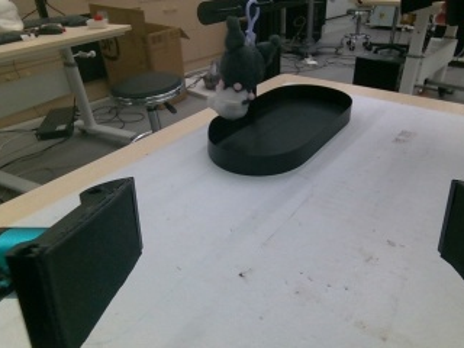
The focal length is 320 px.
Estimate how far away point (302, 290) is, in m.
0.260
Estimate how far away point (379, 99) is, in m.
0.616
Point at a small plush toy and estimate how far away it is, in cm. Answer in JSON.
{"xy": [248, 57], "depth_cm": 42.6}
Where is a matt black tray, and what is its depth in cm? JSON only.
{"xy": [266, 142], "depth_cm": 47.3}
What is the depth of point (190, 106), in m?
2.329
